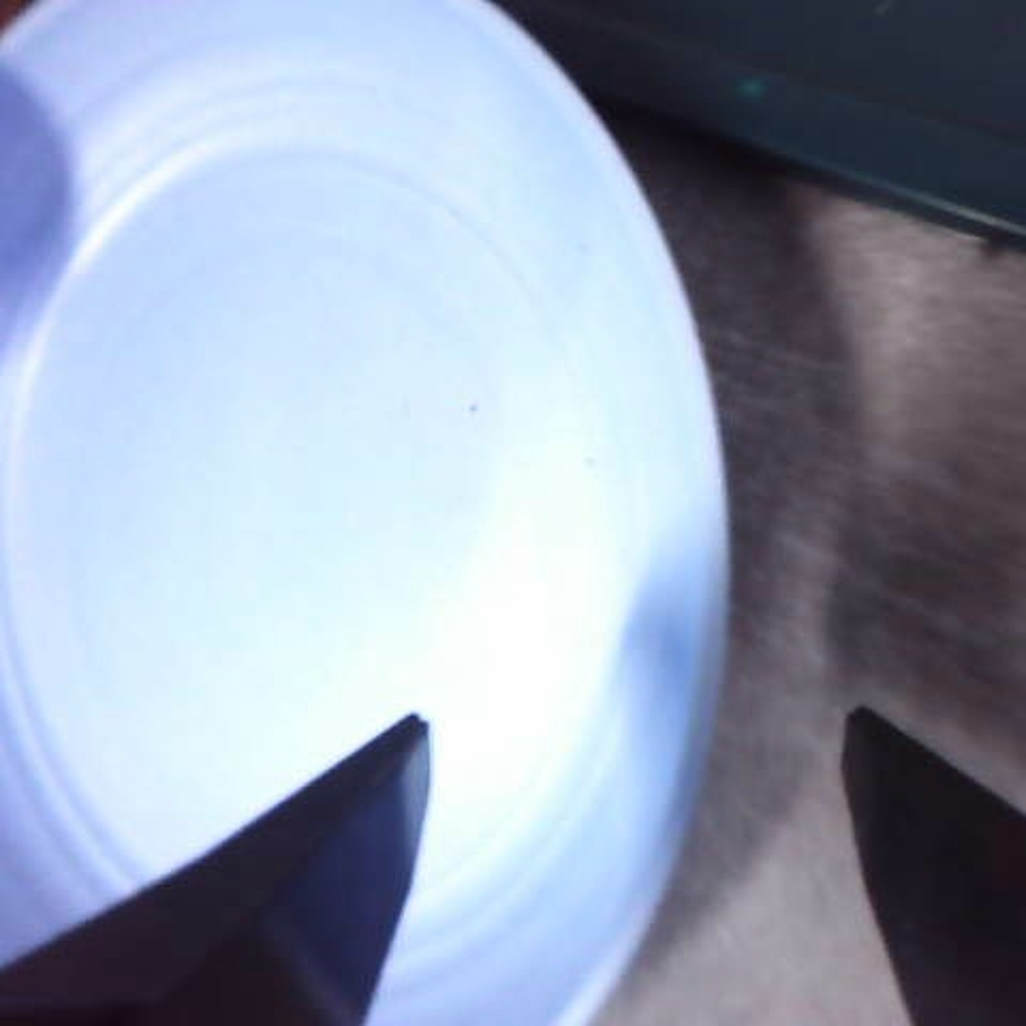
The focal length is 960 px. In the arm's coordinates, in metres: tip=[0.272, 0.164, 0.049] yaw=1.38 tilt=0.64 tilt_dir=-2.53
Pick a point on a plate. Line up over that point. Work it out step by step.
Plate: pixel (328, 417)
Where the gripper would land: (674, 729)
Error right in the image ≈ -0.069 m
Error up in the image ≈ 0.048 m
Image right, in the arm's axes = (cos(yaw), sin(yaw)) = (cos(1.38), sin(1.38)) = (0.190, 0.982)
Image up, in the arm's axes = (-sin(yaw), cos(yaw)) = (-0.982, 0.190)
Move = error right × image right + error up × image up = -0.069 × (0.190, 0.982) + 0.048 × (-0.982, 0.190) = (-0.060, -0.059) m
Goal = tip + move = (0.272, 0.164) + (-0.060, -0.059) = (0.212, 0.105) m
Length of the move = √((-0.060)² + (-0.059)²) = 0.084 m
Lined up to begin with (within 0.02 m)? 0.084 ≥ 0.02, so no
